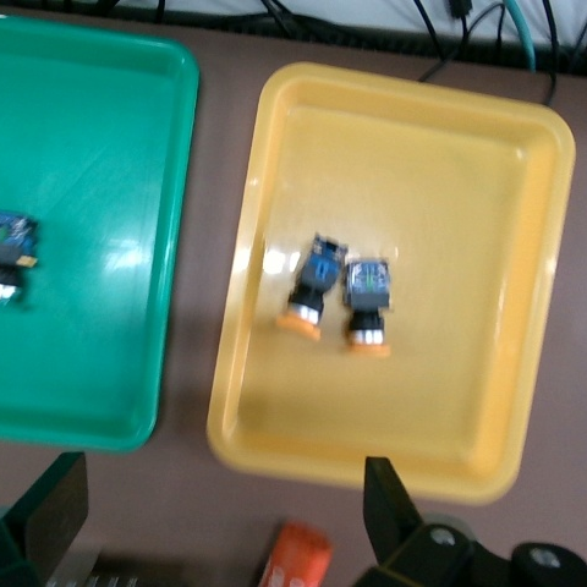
Getting the TCP in line with the green tray @ (55, 122) takes 16.2 cm to the left and 17.8 cm up.
In the gripper's forward direction, the gap from the tips to the green tray @ (55, 122) measures 26.0 cm.
Laterally, the yellow tray @ (442, 182) lies away from the gripper tips by 17.3 cm to the right.
The approach-axis offset between the TCP and the yellow tray @ (442, 182) is 26.8 cm.
From the wrist cam's viewpoint, getting the tool on the yellow tray @ (442, 182) means going up.
